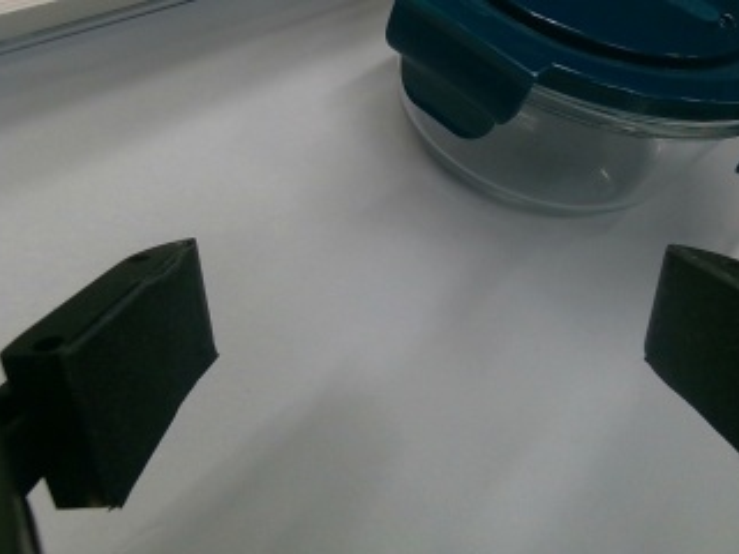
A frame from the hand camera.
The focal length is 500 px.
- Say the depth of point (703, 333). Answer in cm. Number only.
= 8.0
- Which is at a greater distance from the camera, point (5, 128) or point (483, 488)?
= point (5, 128)
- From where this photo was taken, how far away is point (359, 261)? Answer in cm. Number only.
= 16.9
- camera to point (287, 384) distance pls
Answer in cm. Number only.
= 14.2
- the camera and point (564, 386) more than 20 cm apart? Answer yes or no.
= no
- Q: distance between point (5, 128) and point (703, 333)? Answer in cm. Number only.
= 22.2
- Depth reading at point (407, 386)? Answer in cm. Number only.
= 14.5
